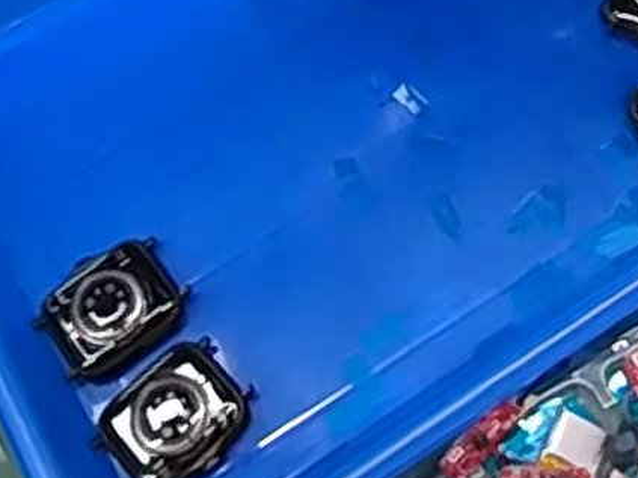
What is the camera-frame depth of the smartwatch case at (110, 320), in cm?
34.7
